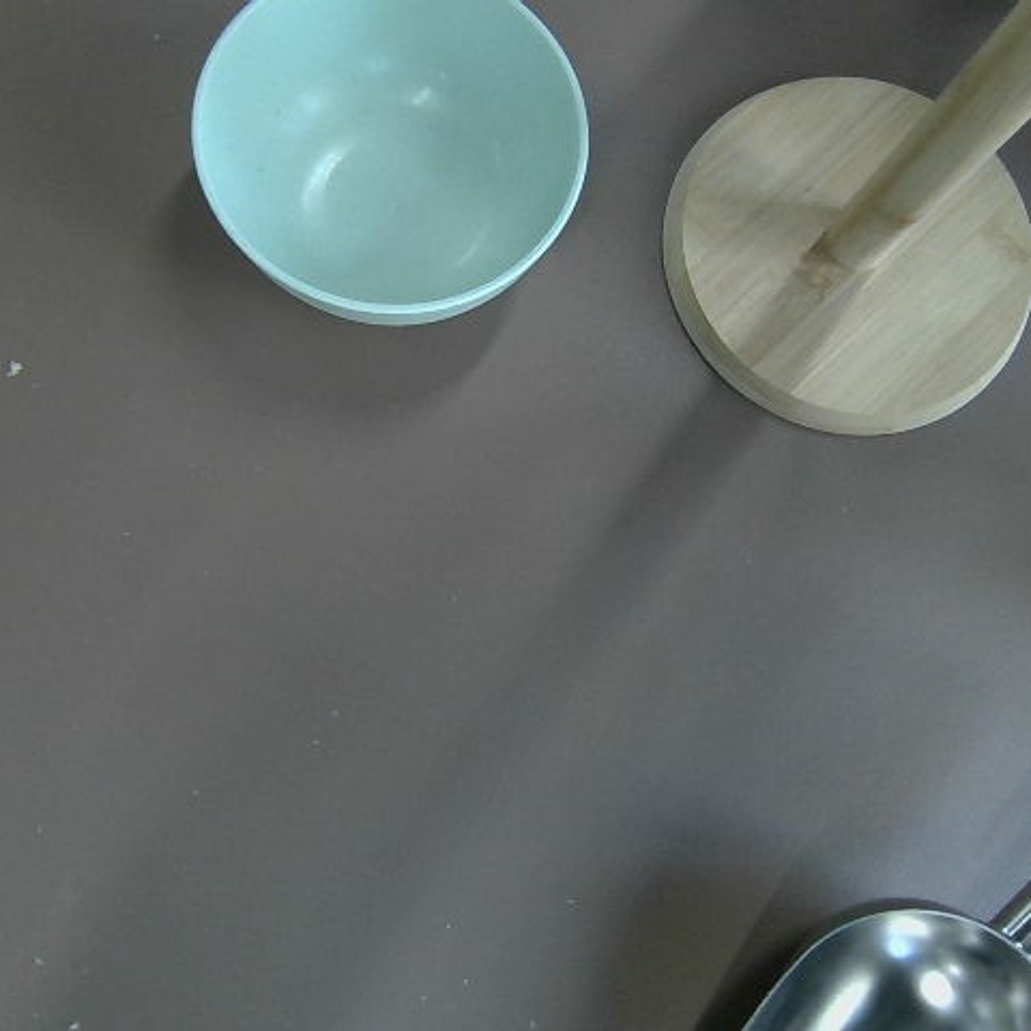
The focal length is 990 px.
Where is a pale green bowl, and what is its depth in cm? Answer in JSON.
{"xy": [391, 153], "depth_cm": 38.7}
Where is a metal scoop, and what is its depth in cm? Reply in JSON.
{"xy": [909, 980], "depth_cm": 32.8}
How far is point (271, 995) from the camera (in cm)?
33.3
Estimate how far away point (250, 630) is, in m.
0.356
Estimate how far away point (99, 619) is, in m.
0.353
